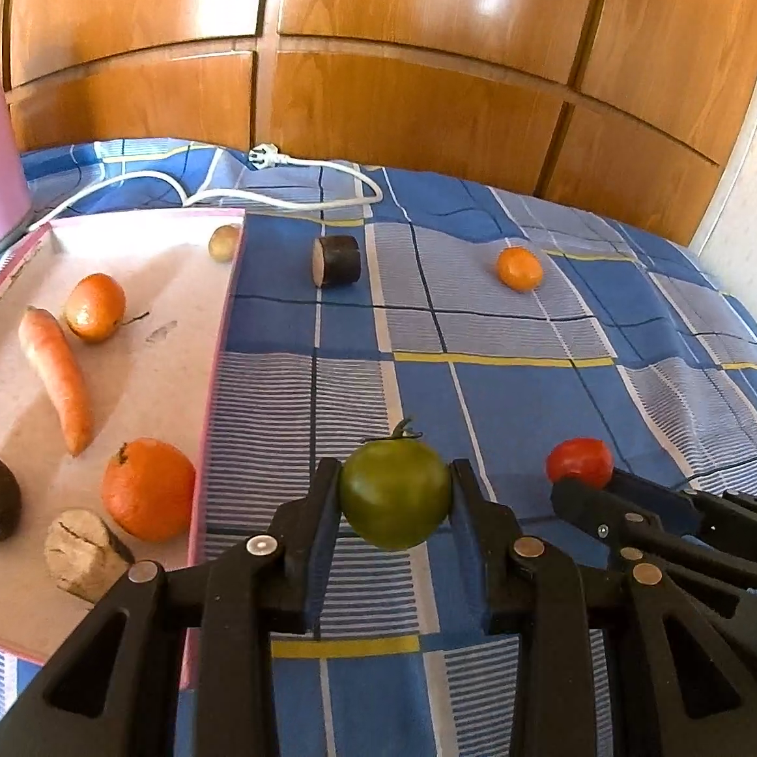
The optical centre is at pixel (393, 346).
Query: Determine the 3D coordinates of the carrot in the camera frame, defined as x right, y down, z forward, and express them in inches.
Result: (-7.0, -0.3, 5.9)
